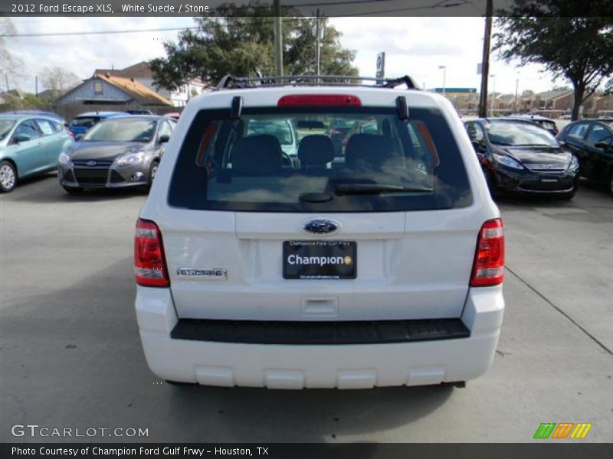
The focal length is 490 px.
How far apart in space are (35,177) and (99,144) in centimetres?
310

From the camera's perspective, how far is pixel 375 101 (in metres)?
2.48

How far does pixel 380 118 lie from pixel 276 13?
19.6 metres

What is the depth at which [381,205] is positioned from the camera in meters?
2.38

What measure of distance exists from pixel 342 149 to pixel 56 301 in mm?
3477

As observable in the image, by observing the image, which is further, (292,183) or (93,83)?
(93,83)

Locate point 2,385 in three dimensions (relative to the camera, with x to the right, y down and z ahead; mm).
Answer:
(-2046, 1050, 3279)

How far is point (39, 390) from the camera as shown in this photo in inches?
126

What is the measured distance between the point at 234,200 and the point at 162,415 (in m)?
1.48

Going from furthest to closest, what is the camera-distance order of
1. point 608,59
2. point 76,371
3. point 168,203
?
point 608,59, point 76,371, point 168,203

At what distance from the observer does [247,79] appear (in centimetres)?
375

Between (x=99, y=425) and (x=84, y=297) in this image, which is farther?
(x=84, y=297)

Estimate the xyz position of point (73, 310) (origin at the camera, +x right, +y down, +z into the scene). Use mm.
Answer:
(-2147, 746, 4496)

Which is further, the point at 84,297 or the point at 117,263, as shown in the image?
the point at 117,263

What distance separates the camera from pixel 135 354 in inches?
144

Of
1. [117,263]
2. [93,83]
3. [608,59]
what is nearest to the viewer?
[117,263]

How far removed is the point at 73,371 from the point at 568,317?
4087 mm

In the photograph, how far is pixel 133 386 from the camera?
3.24 metres

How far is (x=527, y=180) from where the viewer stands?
9023 millimetres

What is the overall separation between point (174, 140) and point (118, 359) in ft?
6.35

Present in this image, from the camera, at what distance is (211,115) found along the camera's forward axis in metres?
2.50

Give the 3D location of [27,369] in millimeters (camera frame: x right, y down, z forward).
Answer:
(-1984, 1002, 3469)

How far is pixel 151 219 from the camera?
8.00 ft
